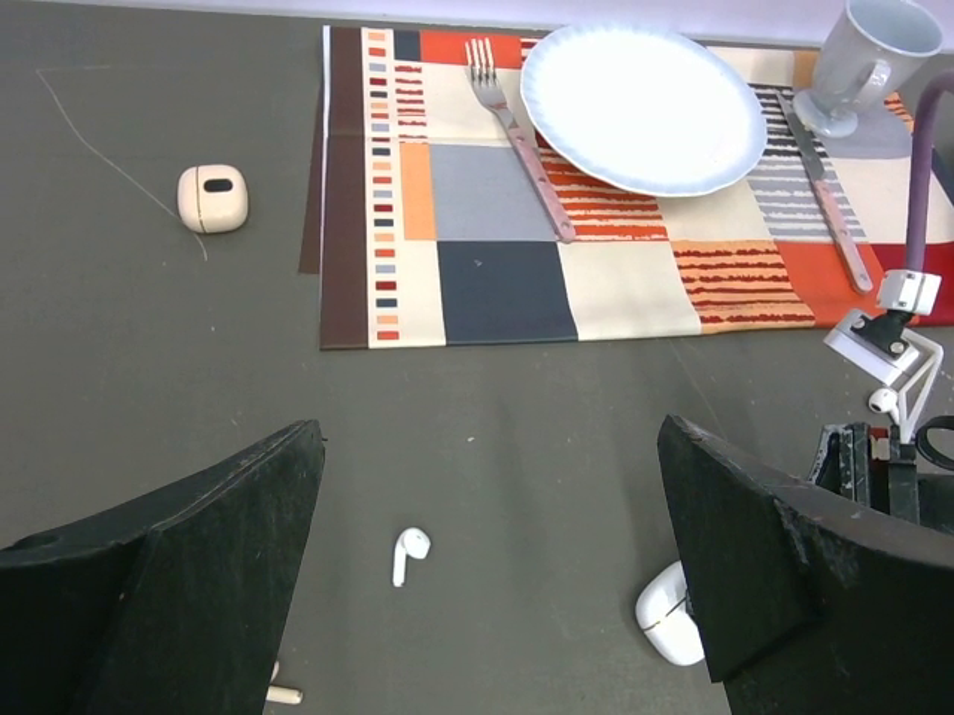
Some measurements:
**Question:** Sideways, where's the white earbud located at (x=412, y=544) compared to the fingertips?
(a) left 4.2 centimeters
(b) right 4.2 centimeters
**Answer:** a

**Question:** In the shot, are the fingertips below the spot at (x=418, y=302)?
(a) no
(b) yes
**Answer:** b

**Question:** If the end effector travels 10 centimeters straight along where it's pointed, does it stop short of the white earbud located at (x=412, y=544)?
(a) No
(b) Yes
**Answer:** a

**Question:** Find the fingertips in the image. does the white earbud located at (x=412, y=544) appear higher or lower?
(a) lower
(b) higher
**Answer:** a

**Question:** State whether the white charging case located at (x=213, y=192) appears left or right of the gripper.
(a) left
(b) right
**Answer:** a

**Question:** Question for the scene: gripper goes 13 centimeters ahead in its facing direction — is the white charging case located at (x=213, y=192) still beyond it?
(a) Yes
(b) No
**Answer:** a

